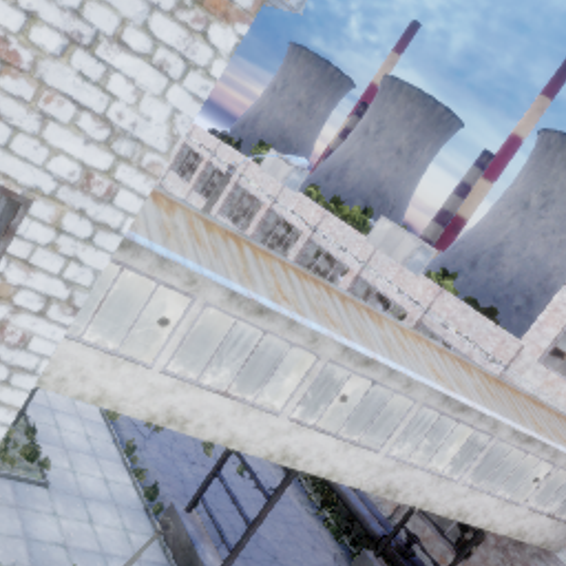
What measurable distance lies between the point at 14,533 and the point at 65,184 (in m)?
10.4

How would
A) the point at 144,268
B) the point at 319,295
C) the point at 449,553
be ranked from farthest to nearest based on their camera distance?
the point at 449,553
the point at 319,295
the point at 144,268

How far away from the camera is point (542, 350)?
2535 cm

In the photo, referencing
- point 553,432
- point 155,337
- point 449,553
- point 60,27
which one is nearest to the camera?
point 60,27

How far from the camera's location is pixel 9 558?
13.9 metres

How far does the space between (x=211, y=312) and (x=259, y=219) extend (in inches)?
238

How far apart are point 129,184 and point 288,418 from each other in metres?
7.83

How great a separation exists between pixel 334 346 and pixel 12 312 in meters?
7.54

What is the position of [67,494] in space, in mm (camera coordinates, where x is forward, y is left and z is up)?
(17199, 5498, -5362)

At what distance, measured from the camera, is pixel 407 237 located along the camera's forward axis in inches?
1494

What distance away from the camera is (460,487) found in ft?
60.0

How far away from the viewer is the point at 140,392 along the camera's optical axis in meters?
12.3

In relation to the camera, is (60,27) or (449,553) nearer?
(60,27)

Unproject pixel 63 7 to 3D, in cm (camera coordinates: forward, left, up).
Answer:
(670, 212, 261)

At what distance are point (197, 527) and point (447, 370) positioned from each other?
748 centimetres

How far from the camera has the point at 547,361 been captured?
26892 millimetres

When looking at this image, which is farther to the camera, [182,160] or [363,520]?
[182,160]

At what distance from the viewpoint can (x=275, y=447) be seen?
571 inches

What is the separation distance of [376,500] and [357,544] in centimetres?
293

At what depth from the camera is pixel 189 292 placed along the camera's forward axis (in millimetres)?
11885

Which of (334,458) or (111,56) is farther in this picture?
(334,458)

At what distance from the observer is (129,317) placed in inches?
614

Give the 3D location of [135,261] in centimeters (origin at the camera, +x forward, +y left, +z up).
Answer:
(1116, 239, 32)
